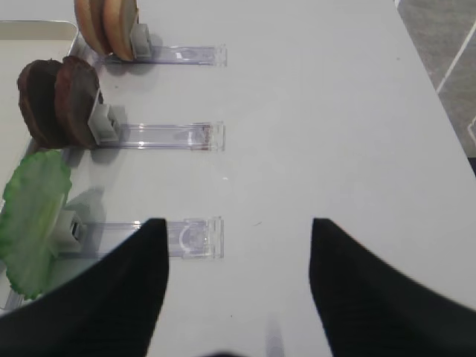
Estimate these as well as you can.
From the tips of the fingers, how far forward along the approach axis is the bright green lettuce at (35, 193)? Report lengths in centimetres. approximately 14.2 centimetres
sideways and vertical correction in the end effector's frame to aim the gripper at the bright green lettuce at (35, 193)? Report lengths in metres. 0.151 metres to the left, 0.051 metres down
